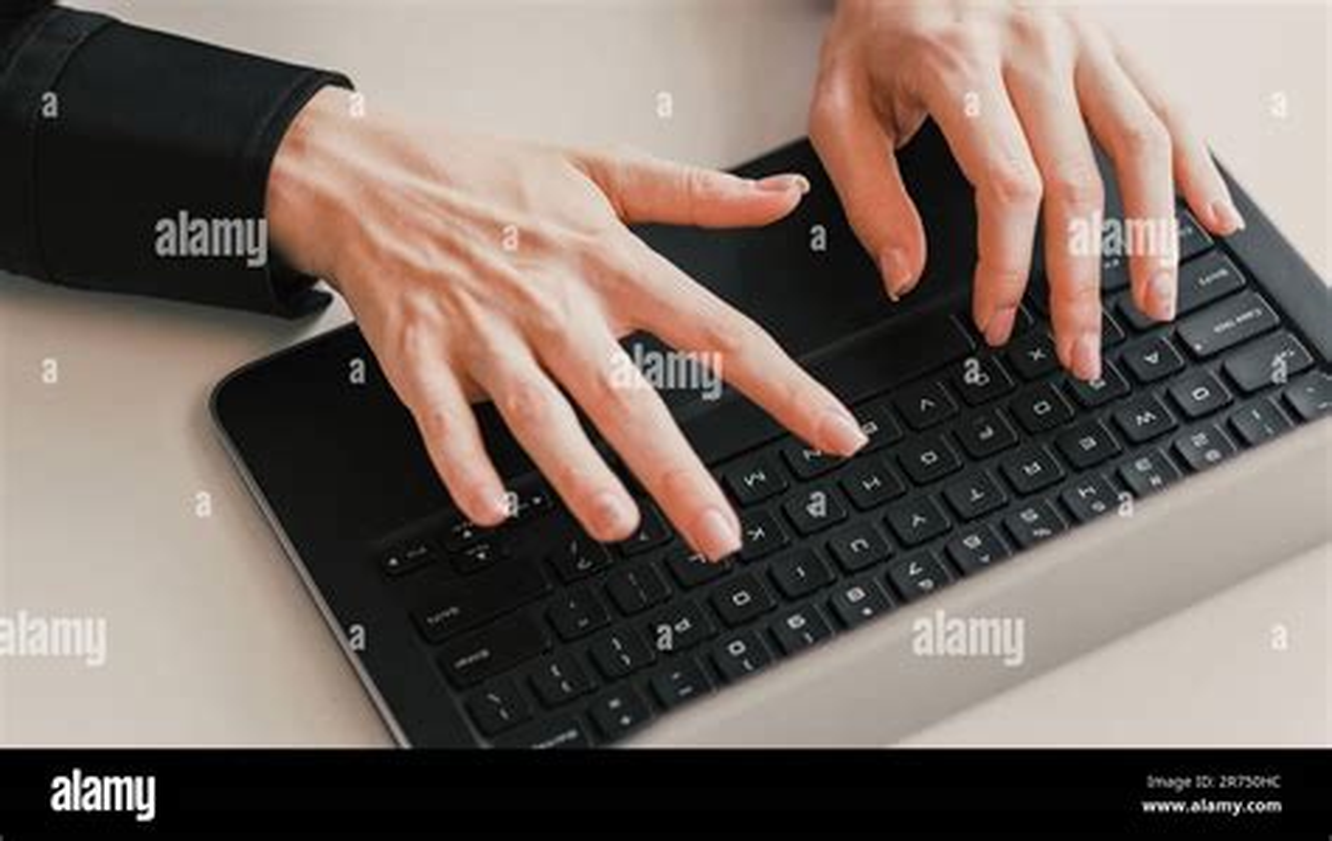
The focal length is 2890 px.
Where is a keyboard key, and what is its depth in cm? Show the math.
Position in the image: (479, 600)
Edges: (417, 625), (540, 575)
Size in the image = sqrt((540 - 417)**2 + (625 - 575)**2) = 133 px
Physical size ~ 3.8 cm
Depth = focal length * physical size / size in the image = 2890 * 3.8 / 133 = 82.6 cm
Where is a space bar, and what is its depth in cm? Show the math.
Position in the image: (841, 375)
Edges: (692, 443), (959, 327)
Size in the image = sqrt((959 - 692)**2 + (443 - 327)**2) = 291 px
Physical size ~ 8.7 cm
Depth = focal length * physical size / size in the image = 2890 * 8.7 / 291 = 86.4 cm
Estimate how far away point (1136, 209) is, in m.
0.884
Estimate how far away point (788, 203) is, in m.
0.876
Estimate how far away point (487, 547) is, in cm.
82.6
